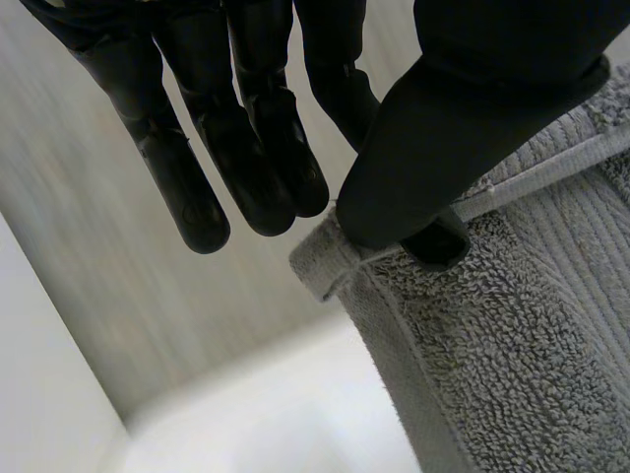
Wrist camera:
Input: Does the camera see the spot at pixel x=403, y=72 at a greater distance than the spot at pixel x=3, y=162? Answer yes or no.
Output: Yes
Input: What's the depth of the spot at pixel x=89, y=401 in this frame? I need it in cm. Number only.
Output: 51.4
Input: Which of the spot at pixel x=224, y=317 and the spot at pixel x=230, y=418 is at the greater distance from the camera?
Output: spot at pixel x=224, y=317
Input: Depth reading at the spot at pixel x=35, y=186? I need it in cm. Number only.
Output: 52.4
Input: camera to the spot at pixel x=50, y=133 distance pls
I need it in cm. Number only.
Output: 51.9
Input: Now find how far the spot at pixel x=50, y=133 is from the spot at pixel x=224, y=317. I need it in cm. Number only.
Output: 35.4
